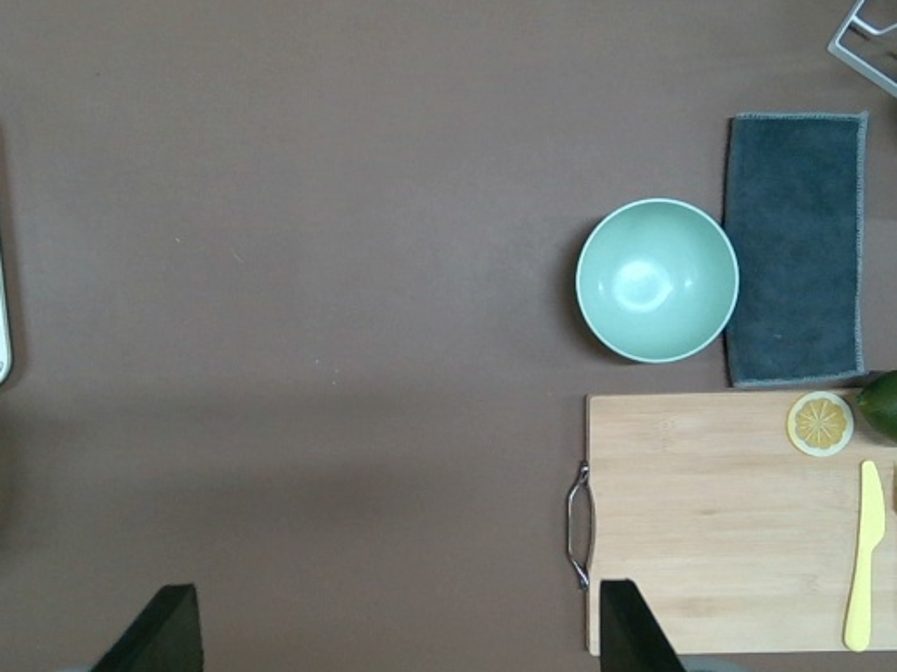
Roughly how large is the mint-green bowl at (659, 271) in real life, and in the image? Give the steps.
True span: about 13.6 cm
Opposite edges: (657, 199), (657, 362)
Span in the image = 362 - 199 = 163 px
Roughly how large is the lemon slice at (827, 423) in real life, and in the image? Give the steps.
True span: about 5.8 cm
Opposite edges: (787, 423), (852, 423)
Span in the image = 852 - 787 = 65 px
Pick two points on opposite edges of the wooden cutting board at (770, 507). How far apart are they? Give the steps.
True span: about 23.6 cm
Opposite edges: (770, 392), (770, 651)
Span in the image = 651 - 392 = 259 px
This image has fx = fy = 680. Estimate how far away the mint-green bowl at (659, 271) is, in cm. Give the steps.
Distance = focal length * true span / span in the image = 680 * 13.6 / 163 = 56.7 cm
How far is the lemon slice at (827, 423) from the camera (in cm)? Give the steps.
Distance = focal length * true span / span in the image = 680 * 5.8 / 65 = 60.7 cm
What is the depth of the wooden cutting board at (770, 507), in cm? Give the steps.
Distance = focal length * true span / span in the image = 680 * 23.6 / 259 = 62.0 cm
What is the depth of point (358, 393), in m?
0.607
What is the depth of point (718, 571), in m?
0.606
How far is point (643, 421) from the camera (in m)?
0.599
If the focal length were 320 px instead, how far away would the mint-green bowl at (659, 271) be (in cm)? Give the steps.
Distance = focal length * true span / span in the image = 320 * 13.6 / 163 = 26.7 cm
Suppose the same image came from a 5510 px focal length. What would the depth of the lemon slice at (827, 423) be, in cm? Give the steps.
Distance = focal length * true span / span in the image = 5510 * 5.8 / 65 = 491.7 cm
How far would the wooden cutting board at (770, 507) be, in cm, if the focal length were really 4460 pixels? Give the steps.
Distance = focal length * true span / span in the image = 4460 * 23.6 / 259 = 406.4 cm
